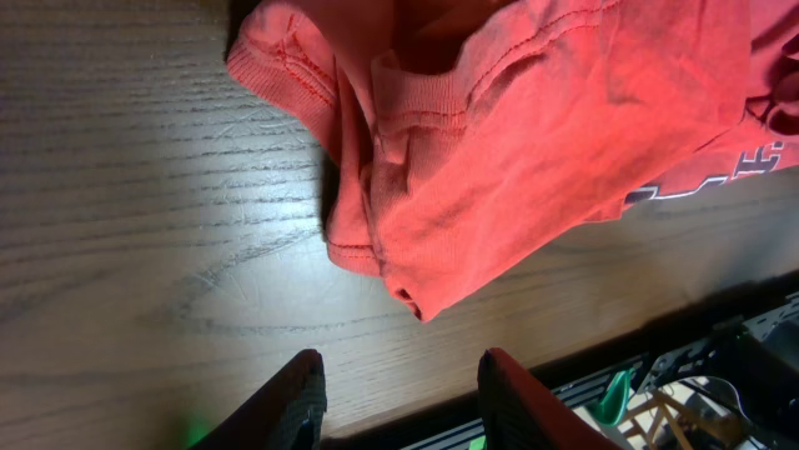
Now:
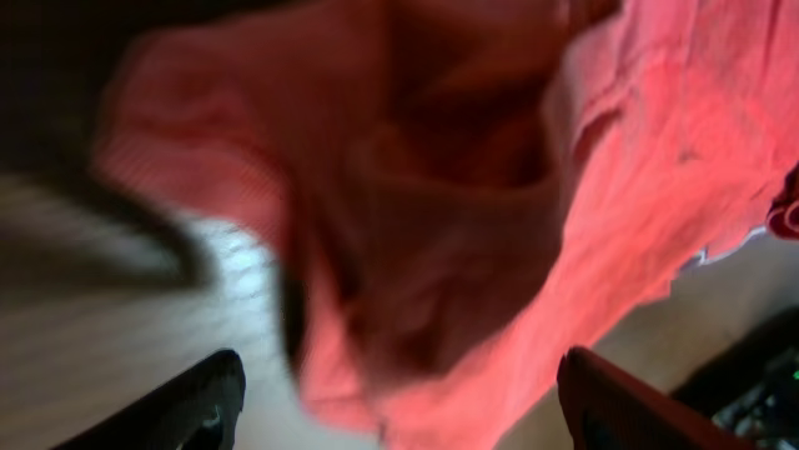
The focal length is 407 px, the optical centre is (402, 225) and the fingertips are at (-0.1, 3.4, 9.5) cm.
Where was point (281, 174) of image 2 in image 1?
[327, 84]
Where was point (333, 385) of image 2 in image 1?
[352, 232]
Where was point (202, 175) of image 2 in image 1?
[281, 79]
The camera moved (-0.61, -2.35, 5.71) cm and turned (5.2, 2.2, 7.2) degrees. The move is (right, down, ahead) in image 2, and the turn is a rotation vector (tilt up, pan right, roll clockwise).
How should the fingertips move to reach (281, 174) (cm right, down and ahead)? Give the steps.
Match in image 1: (327, 84)
Lens distortion: small
Without the rotation = (327, 84) rotated by (-5.2, -2.2, -7.2) degrees = (298, 134)
Disparity in y = 134 - 174 = -40 px
Pixels from centre = 134 - 225 = -91 px
Depth = (focal length · move down - pixels from centre · move ahead) / disparity = (407 · (-2.35) - (-91) · 5.71) / (-40) = (-956.45 - (-519.61)) / (-40) = -436.84 / (-40) = 10.9 cm
Right of the camera = (x - centre x) · depth / focal length = (281 - 402) · 10.9 / 407 = -3.2 cm
Down from the camera = (y - centre y) · depth / focal length = (174 - 225) · 10.9 / 407 = -1.4 cm
Offset = (right, down, depth) - fingertips = (-3.2, -1.4, 10.9) - (-0.1, 3.4, 9.5) = (-3.1, -4.8, 1.4) cm
Would the fingertips close on that exact spot? no
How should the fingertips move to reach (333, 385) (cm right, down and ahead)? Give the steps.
Match in image 1: (352, 232)
Lens distortion: small
Without the rotation = (352, 232) rotated by (-5.2, -2.2, -7.2) degrees = (339, 276)
Disparity in y = 276 - 385 = -109 px
Pixels from centre = 276 - 225 = 51 px
Depth = (focal length · move down - pixels from centre · move ahead) / disparity = (407 · (-2.35) - 51 · 5.71) / (-109) = (-956.45 - 291.21) / (-109) = -1247.66 / (-109) = 11.4 cm
Right of the camera = (x - centre x) · depth / focal length = (333 - 402) · 11.4 / 407 = -1.9 cm
Down from the camera = (y - centre y) · depth / focal length = (385 - 225) · 11.4 / 407 = 4.5 cm
Offset = (right, down, depth) - fingertips = (-1.9, 4.5, 11.4) - (-0.1, 3.4, 9.5) = (-1.8, 1.1, 1.9) cm
Would the fingertips close on that exact spot? no
